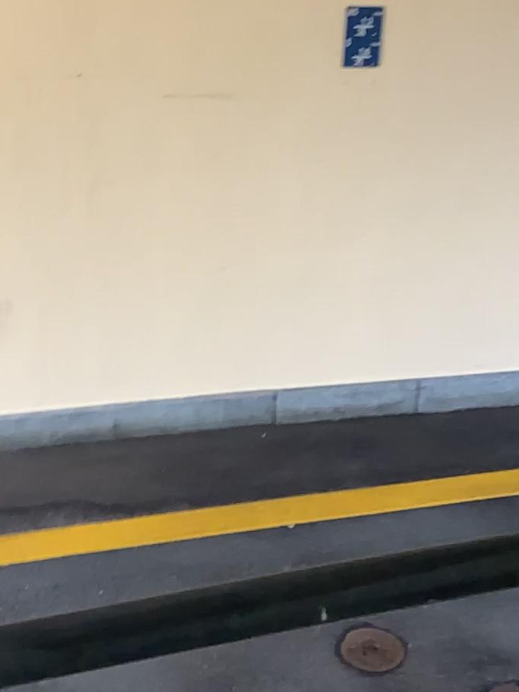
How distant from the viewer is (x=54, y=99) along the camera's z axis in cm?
415

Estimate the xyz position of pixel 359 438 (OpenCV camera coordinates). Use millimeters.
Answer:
(390, 357, 4869)

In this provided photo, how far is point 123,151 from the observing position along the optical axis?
4.30 meters

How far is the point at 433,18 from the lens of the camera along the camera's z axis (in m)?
4.37

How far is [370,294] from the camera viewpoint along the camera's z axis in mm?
4798

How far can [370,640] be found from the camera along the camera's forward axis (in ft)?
12.5

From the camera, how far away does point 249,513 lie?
177 inches

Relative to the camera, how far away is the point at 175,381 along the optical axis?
186 inches

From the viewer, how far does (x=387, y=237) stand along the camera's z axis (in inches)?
186

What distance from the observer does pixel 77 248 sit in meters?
4.41
